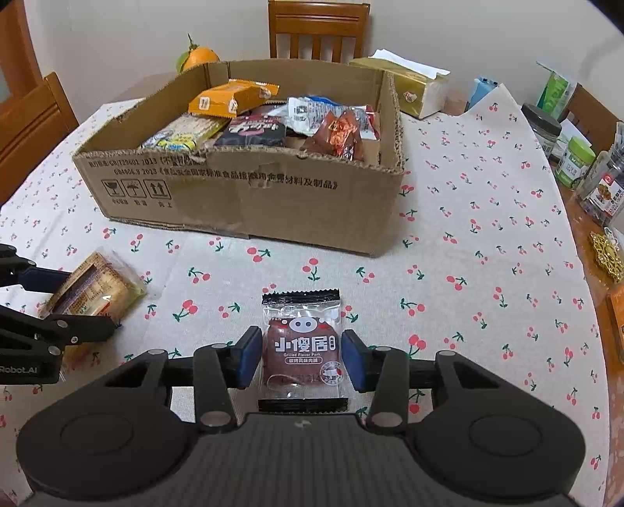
<question>Looking at this photo, would you say the surface at x=265, y=117 is nearer to the camera than the cardboard box near x=273, y=195? Write 1 for yes and 0 for no.</question>
<answer>0</answer>
<question>Need depth of the surface at x=383, y=52 from the camera.</question>
<answer>around 378 millimetres</answer>
<question>Hey, which is nearer the camera, the grilled pork pouch near x=302, y=347 or the surface at x=362, y=268?</question>
<answer>the grilled pork pouch near x=302, y=347</answer>
<question>What's the straight distance from the cardboard box near x=273, y=195 over to the grilled pork pouch near x=302, y=347?</question>
<answer>around 92 millimetres</answer>
<question>quick check: the surface at x=492, y=94 or the surface at x=519, y=213 closer to cam?</question>
<answer>the surface at x=519, y=213</answer>
<question>Check if the surface at x=233, y=169 is closer to camera than the surface at x=442, y=364. Write 1 for yes and 0 for no.</question>
<answer>0</answer>
